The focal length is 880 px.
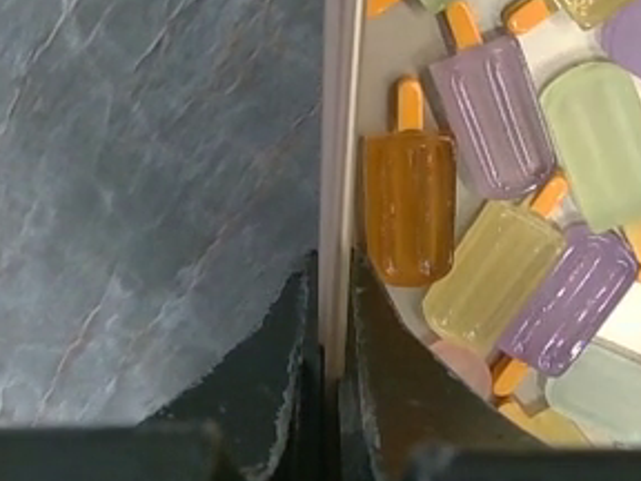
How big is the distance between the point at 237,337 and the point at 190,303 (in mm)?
14

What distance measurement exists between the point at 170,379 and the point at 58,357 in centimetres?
2.8

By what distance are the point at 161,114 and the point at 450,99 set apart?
89 mm

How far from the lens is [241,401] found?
0.290 ft

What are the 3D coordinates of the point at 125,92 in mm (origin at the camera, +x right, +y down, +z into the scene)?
(-47, -36, 210)

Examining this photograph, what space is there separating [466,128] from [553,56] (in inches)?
0.74

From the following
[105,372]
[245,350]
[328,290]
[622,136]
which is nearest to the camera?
[245,350]

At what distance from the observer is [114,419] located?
22.2 centimetres

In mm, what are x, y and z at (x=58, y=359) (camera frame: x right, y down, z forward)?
(-65, 29, 221)

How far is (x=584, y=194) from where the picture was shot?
0.151 metres

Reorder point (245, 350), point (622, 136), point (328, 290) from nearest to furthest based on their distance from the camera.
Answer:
point (245, 350) < point (328, 290) < point (622, 136)

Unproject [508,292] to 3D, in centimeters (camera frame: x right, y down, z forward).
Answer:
(3.4, 0.9, 15.7)

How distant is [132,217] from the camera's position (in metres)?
0.214

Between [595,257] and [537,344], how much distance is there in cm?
1.9

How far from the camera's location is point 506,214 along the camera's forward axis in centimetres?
15.2

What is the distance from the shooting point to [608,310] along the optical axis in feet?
0.519

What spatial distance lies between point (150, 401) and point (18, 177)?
0.064 metres

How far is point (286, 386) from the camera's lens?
0.303 ft

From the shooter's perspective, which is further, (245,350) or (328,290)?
(328,290)

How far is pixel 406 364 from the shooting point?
9.9cm

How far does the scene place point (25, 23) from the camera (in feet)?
0.685

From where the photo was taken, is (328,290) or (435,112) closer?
(328,290)

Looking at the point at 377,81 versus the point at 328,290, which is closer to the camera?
the point at 328,290
